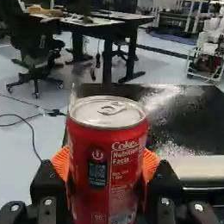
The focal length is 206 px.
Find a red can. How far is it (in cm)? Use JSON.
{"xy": [110, 206], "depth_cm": 15.9}
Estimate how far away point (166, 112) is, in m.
0.534
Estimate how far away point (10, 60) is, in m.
3.262
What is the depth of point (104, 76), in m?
2.422
